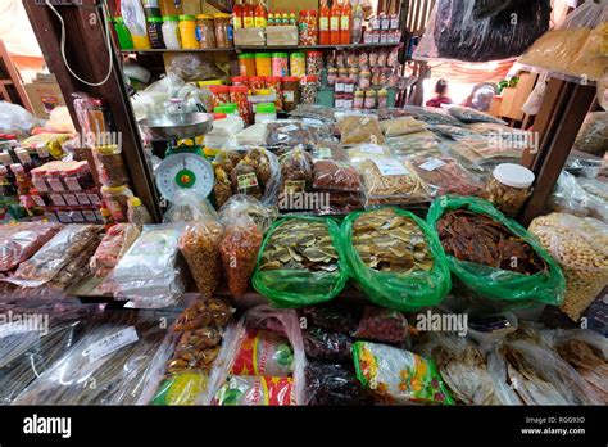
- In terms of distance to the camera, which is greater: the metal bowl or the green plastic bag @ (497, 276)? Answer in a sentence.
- The metal bowl is more distant.
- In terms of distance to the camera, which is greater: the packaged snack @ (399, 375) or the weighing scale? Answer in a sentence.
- The weighing scale is more distant.
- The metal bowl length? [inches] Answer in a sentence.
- My estimate is 9.0 in.
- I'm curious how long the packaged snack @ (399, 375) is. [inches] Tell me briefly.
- Looks like 11.7 in.
